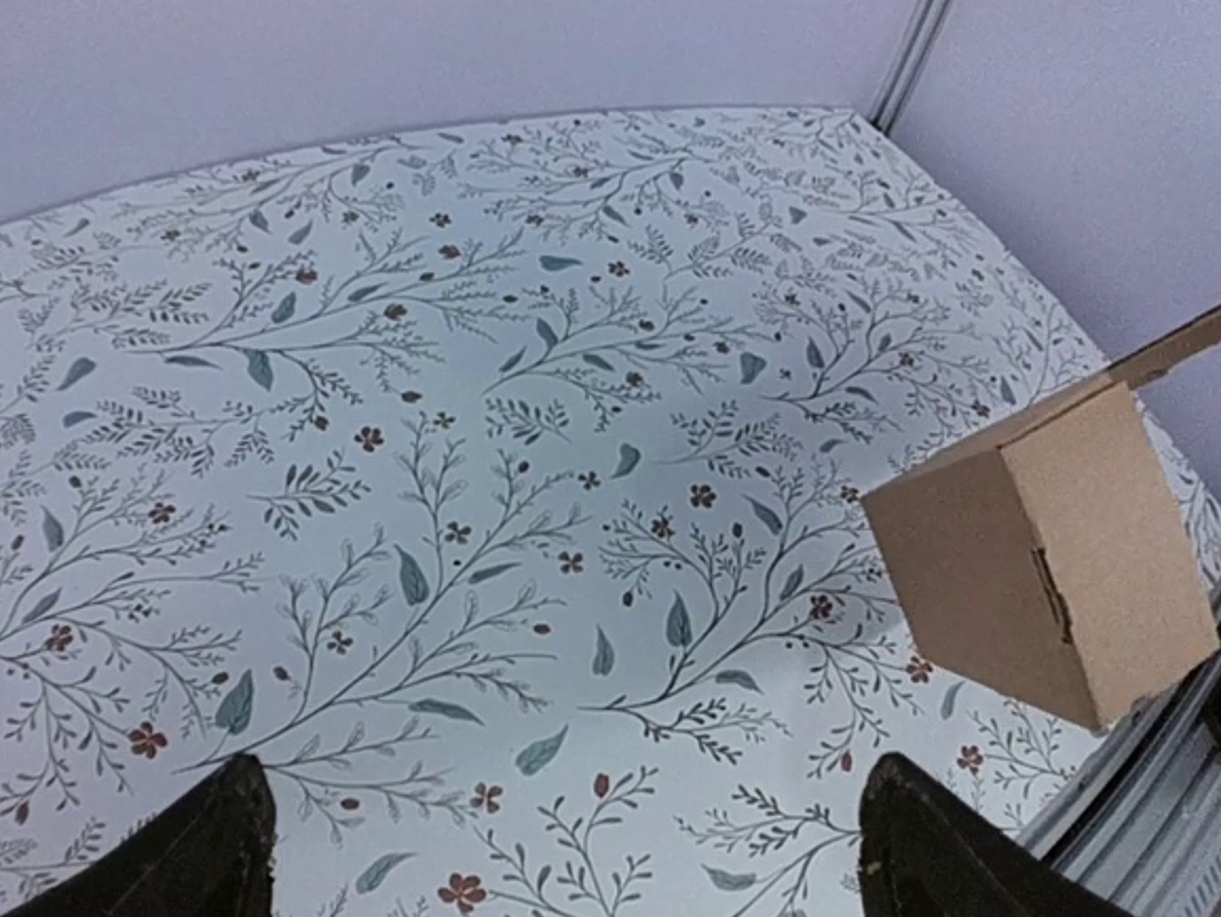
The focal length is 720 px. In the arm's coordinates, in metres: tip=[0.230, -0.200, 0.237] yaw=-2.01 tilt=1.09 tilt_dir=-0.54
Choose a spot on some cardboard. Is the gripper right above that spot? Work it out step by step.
Cardboard: at (1034, 546)
Where the gripper would land: (469, 870)
Offset right in the image ≈ 0.139 m
Offset up in the image ≈ 0.066 m
Image right, in the arm's axes = (cos(yaw), sin(yaw)) = (cos(-2.01), sin(-2.01)) = (-0.425, -0.905)
Image up, in the arm's axes = (-sin(yaw), cos(yaw)) = (0.905, -0.425)
Move = offset right × image right + offset up × image up = 0.139 × (-0.425, -0.905) + 0.066 × (0.905, -0.425) = (0.001, -0.154) m
Goal = tip + move = (0.230, -0.200) + (0.001, -0.154) = (0.231, -0.354) m
Distance to move = √(0.001² + (-0.154)²) = 0.154 m
Lined up (within 0.02 m)? 0.154 ≥ 0.02, so no
